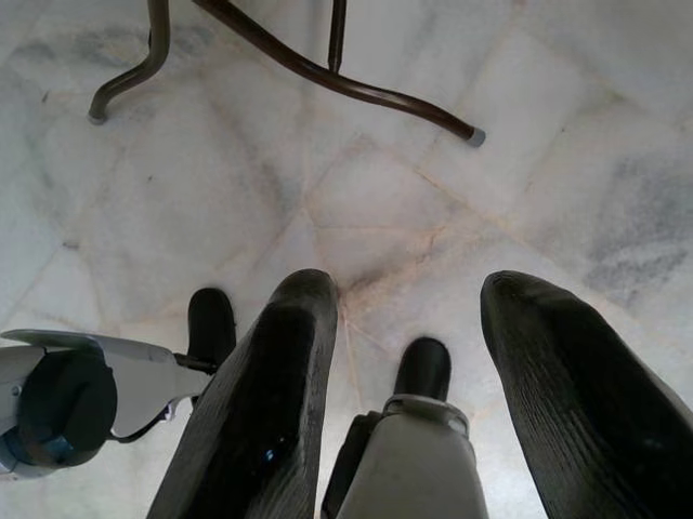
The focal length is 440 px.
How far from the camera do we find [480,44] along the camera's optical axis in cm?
66.8

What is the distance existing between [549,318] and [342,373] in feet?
1.953

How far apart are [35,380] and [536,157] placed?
0.641m

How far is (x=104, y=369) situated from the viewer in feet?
1.153

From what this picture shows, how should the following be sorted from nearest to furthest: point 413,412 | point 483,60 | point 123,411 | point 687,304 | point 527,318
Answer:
point 527,318, point 413,412, point 123,411, point 687,304, point 483,60

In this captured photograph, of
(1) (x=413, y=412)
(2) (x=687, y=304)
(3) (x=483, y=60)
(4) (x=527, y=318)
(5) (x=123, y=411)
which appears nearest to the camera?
(4) (x=527, y=318)

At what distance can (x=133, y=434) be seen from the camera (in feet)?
1.330

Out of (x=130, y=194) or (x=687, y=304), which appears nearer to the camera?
(x=687, y=304)

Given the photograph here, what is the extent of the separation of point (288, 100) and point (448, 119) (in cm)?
26.2

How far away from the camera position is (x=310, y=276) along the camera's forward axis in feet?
0.280

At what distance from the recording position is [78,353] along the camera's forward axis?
33.8cm

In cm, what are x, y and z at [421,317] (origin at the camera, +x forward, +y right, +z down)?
(63.3, 10.8, 8.7)

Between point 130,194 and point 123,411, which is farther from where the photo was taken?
point 130,194

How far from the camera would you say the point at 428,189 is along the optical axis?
65.3 centimetres

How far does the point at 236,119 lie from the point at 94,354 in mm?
472

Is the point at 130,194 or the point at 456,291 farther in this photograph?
the point at 130,194

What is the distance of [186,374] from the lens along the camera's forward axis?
489 mm

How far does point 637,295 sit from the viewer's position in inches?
23.41

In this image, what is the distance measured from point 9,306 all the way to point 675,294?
3.396 feet

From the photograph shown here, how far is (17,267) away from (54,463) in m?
0.593

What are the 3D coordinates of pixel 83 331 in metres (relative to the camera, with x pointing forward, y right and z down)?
(0.719, -0.434, 0.122)

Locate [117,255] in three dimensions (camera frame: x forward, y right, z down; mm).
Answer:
(722, -380, -3)

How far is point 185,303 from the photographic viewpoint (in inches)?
27.38
